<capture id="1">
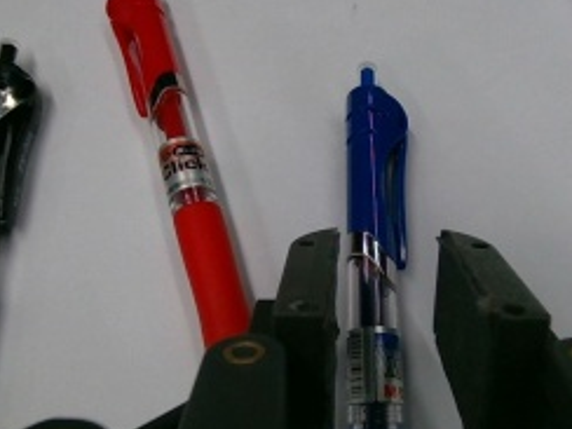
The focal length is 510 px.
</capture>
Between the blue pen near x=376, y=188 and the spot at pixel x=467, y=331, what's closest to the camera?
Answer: the spot at pixel x=467, y=331
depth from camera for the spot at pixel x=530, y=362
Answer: 6.6 centimetres
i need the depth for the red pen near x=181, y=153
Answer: 12.9 centimetres
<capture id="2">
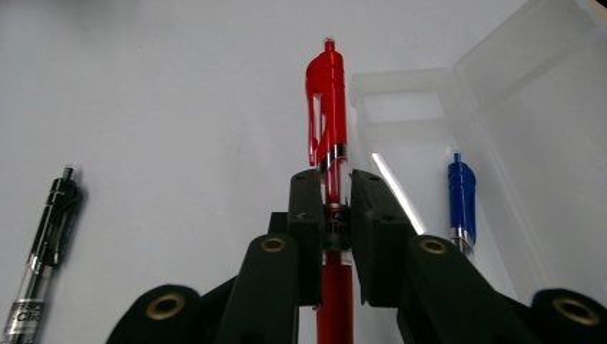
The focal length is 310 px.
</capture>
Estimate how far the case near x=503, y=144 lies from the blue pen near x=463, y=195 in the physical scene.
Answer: 3.9 centimetres
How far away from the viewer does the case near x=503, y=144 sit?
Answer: 18.4 centimetres
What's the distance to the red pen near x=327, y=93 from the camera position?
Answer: 10.1 centimetres
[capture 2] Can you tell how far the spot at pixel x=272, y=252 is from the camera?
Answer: 6.3 centimetres
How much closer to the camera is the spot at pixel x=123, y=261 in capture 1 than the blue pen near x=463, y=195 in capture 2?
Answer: 5.4 centimetres
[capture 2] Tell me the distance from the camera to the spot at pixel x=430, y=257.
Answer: 6.2 centimetres
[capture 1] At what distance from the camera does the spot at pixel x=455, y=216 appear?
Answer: 12.6 centimetres
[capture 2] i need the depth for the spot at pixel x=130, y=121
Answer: 21.4 centimetres
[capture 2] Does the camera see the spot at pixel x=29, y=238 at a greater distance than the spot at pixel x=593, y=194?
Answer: yes
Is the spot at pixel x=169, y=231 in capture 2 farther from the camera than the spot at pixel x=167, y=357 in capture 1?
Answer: yes
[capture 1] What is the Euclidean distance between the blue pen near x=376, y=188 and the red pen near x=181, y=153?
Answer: 4.8 centimetres
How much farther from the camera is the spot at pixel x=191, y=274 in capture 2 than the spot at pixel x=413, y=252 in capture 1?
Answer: 4.7 centimetres
